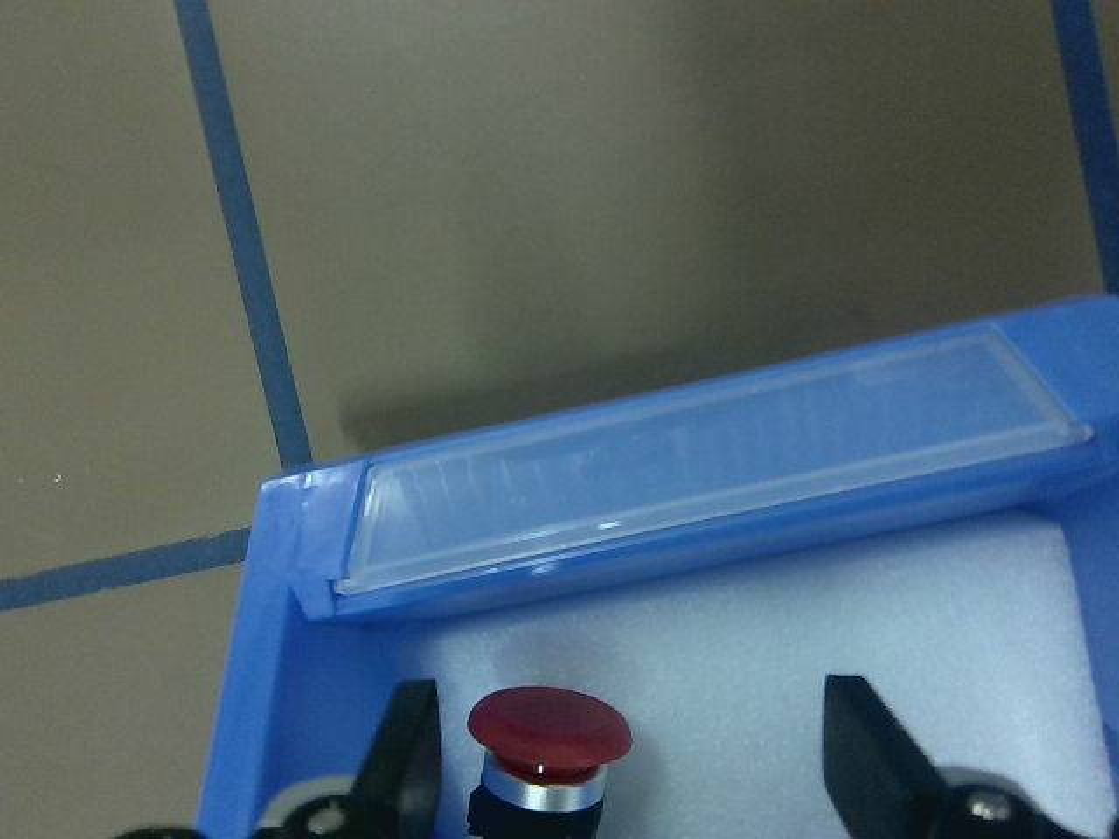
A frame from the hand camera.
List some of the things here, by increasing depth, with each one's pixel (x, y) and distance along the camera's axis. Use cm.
- blue plastic bin: [350, 561], 17.7 cm
- red push button: [539, 734], 18.0 cm

